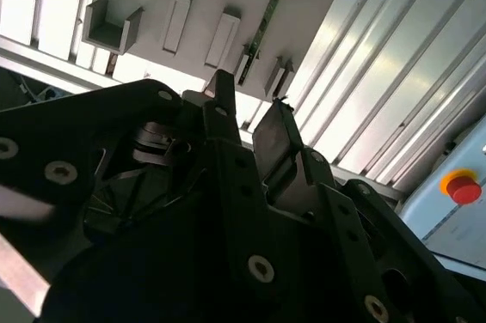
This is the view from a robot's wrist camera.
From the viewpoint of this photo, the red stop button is 34.7 centimetres away.
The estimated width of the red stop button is 3.1 centimetres.
